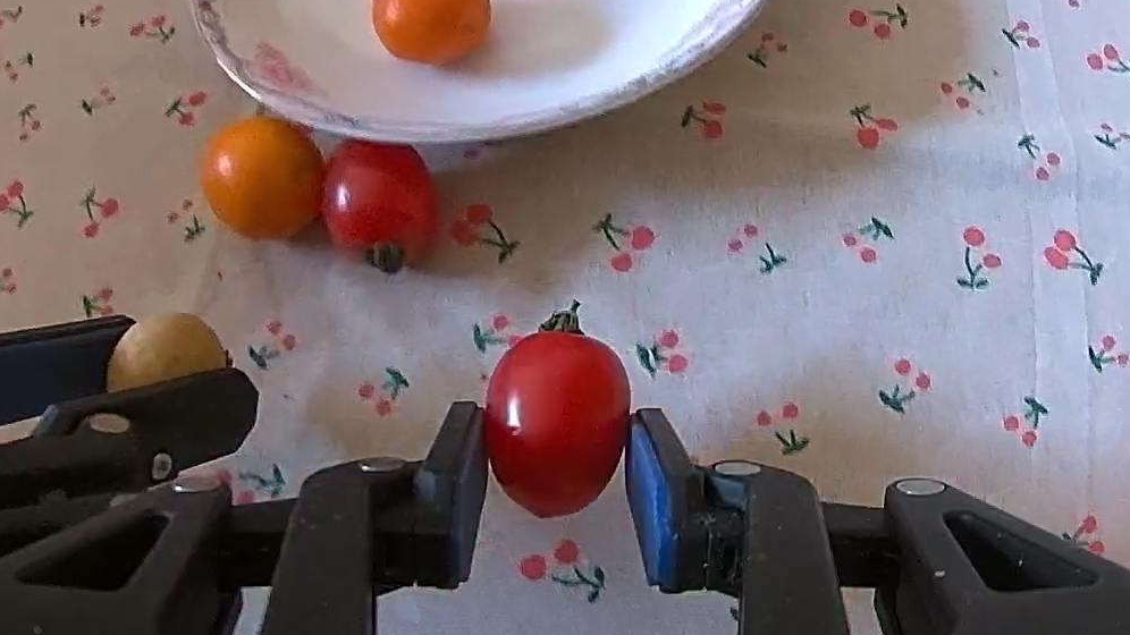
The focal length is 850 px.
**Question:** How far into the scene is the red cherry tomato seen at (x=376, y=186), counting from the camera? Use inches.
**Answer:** 7.9 in

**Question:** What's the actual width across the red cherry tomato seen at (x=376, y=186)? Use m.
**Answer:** 0.029 m

